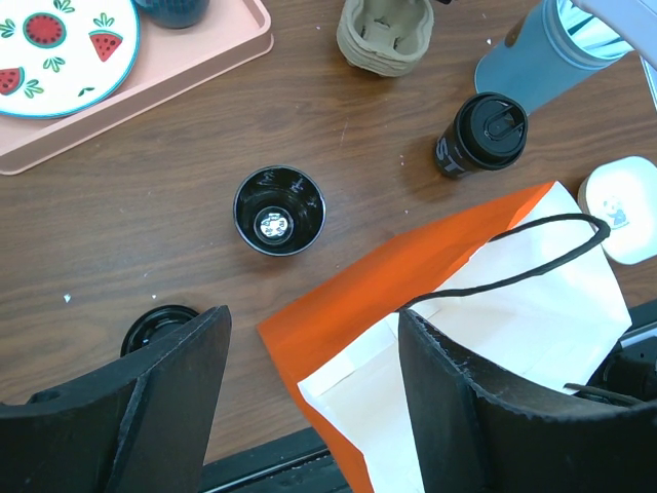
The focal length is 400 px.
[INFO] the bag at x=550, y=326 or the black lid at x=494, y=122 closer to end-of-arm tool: The bag.
